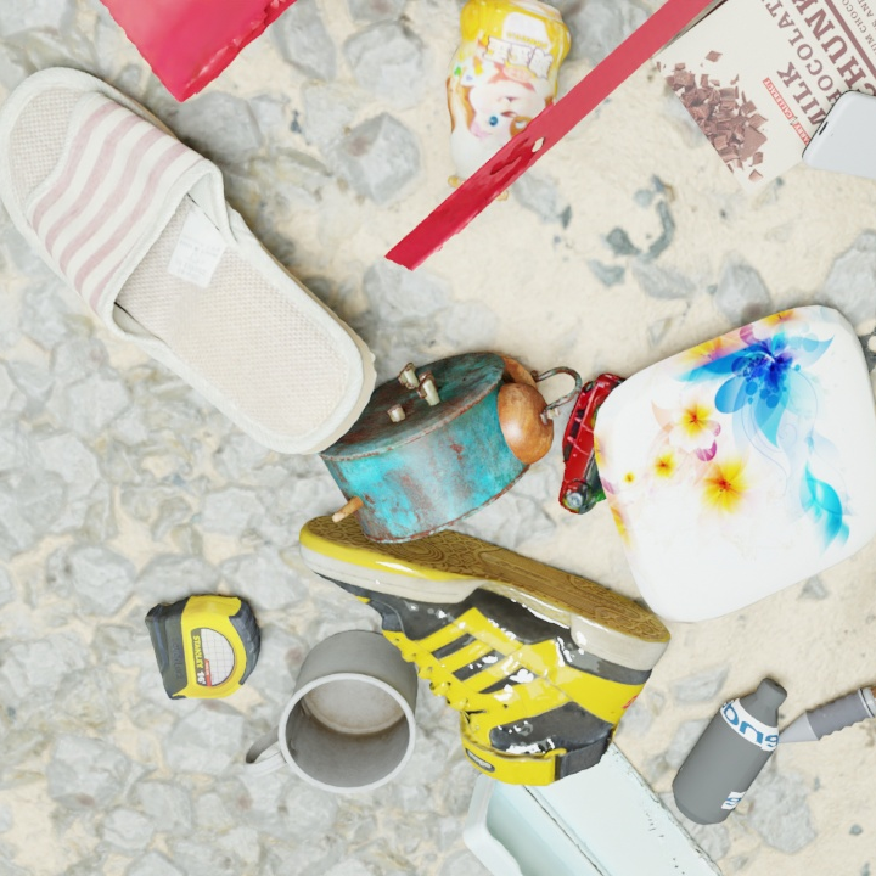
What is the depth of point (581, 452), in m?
0.682
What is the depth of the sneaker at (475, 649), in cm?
70.4
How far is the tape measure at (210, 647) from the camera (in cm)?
71.7
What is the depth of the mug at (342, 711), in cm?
72.1
